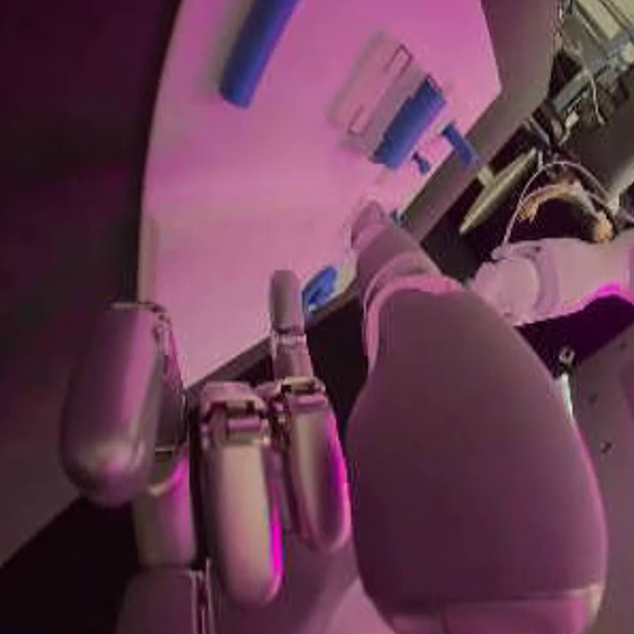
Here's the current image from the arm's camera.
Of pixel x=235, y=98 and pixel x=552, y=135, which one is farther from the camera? Pixel x=552, y=135
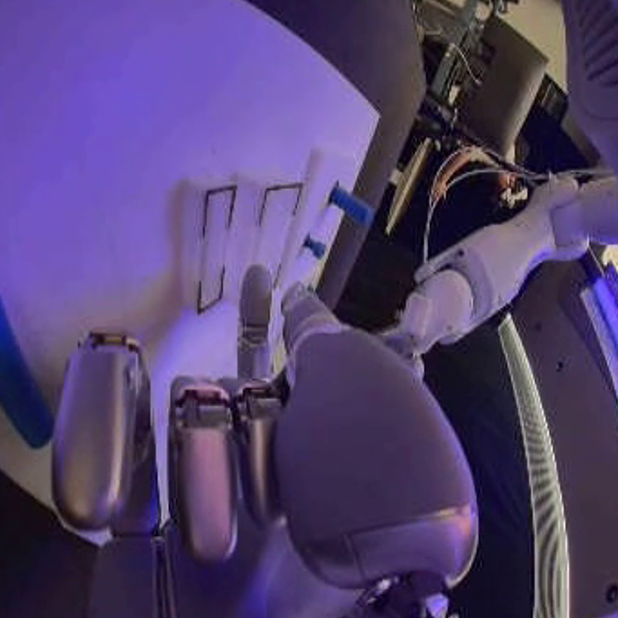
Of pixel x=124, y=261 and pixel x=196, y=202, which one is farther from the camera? Pixel x=196, y=202
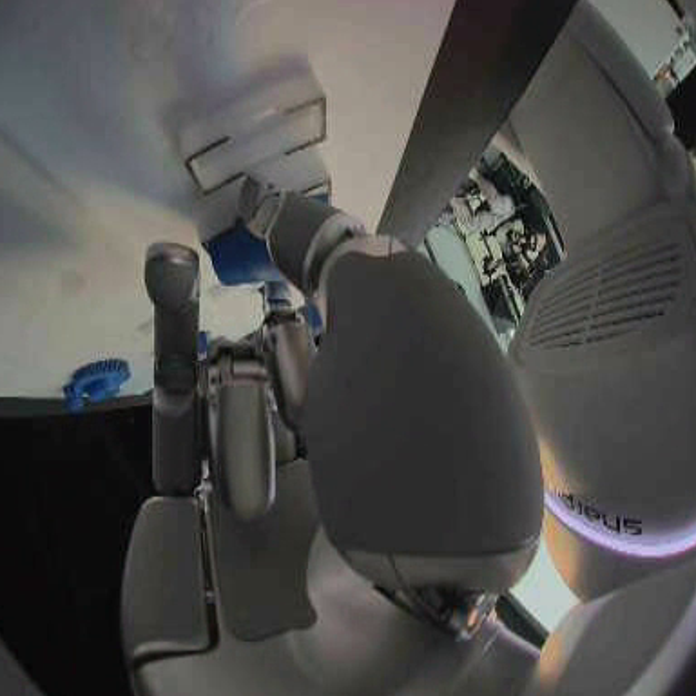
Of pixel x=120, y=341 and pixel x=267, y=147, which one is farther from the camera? Pixel x=120, y=341
